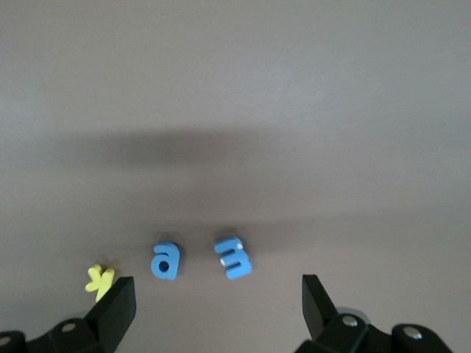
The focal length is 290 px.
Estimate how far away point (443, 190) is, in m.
0.250
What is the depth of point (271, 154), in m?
0.245
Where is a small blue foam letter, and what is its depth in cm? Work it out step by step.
Position in the image: (164, 266)
Endpoints: (153, 258), (178, 262)
Apparent size = sqrt((178 - 153)^2 + (262 - 258)^2) = 25 px
Physical size ≈ 2.3 cm
Depth = focal length * physical size / apparent size = 290 * 2.3 / 25 = 26.7 cm
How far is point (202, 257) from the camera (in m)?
0.264
